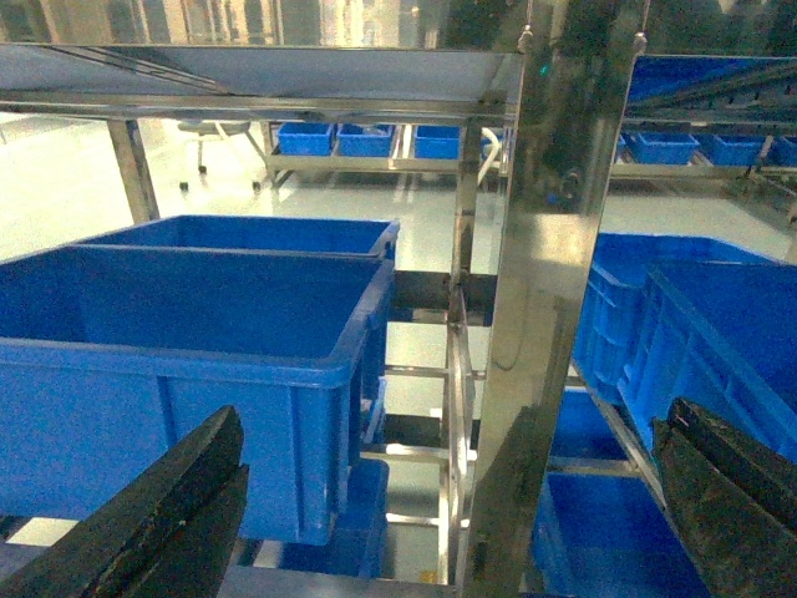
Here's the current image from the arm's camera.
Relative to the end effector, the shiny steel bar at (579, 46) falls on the right.
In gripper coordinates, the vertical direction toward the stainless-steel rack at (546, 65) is up.
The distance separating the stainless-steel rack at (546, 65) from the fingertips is 0.135 m.
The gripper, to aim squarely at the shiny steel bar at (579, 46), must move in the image up.
